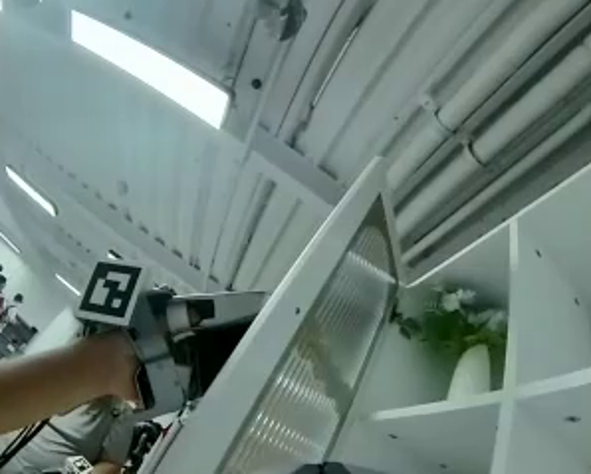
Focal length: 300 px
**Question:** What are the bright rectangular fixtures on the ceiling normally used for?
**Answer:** Lighting the room

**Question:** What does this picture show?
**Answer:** A tilted view of a white shelf unit with an open ribbed-glass door and a vase of flowers, beside a person's arm and a device with a black-and-white marker, under a white ceiling with pipes and lights.

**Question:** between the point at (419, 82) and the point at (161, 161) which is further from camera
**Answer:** The point at (161, 161).

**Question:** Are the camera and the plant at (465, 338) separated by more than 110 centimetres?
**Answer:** No.

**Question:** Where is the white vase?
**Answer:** The white vase is on a shelf of the white cabinet.

